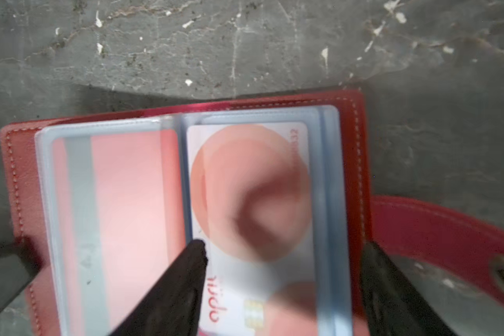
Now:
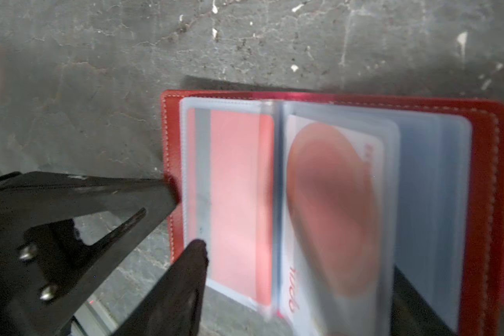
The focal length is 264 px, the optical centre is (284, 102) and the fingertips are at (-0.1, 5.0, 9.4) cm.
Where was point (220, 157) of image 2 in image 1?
[109, 189]
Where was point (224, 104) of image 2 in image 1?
[109, 127]
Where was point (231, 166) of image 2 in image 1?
[125, 195]
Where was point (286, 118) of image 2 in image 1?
[188, 131]
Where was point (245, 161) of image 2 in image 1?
[145, 185]
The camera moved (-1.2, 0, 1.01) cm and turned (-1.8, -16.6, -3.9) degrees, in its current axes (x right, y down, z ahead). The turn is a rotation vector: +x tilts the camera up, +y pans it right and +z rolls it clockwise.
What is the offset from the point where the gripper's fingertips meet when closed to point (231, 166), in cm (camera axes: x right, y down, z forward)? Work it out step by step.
In image 1: (125, 195)
Lens distortion: small
With the camera's turn undone = (125, 195) rotated by (1.8, 16.6, 3.9) degrees = (212, 168)
Shift in x = 212 - 231 = -19 px
Pixels from centre = 212 - 284 = -72 px
Depth = (focal length × move right - pixels from centre × move ahead) / shift = (264 × (-1.2) - (-72) × 1.01) / (-19) = (-316.8 - (-72.72)) / (-19) = -244.08 / (-19) = 12.8 cm
Right of the camera ≈ -2.6 cm
Down from the camera ≈ 2.9 cm
From the fingertips = (right, down, depth) - fingertips = (-2.6, 2.9, 12.8) - (-0.1, 5.0, 9.4) = (-2.5, -2.1, 3.4) cm
Between the fingers? no
